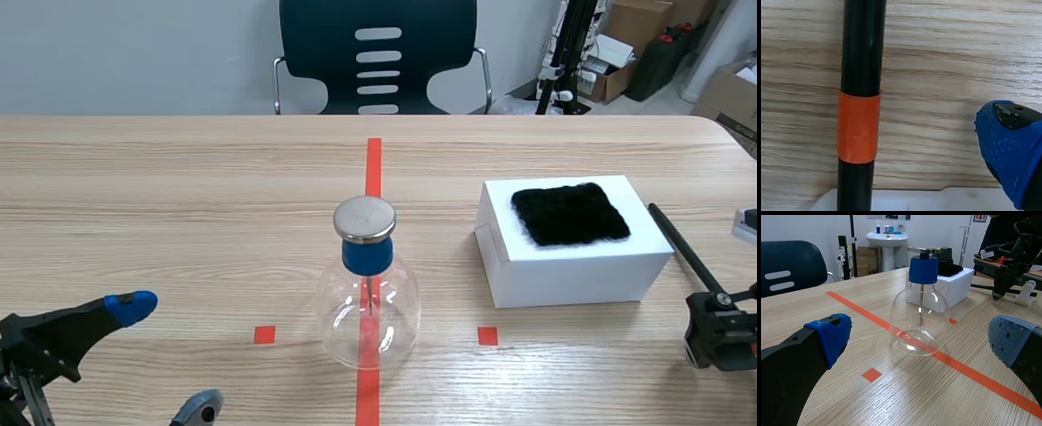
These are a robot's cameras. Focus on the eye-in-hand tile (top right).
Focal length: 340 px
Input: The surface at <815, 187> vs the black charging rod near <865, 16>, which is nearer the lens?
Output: the black charging rod near <865, 16>
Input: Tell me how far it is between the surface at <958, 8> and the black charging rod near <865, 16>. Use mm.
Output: 41 millimetres
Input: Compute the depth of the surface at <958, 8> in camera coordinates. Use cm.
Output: 11.6 centimetres
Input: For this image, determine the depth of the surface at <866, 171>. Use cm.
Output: 10.5 centimetres
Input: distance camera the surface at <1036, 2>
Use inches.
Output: 4.6 inches
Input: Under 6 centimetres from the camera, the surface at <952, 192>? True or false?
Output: false
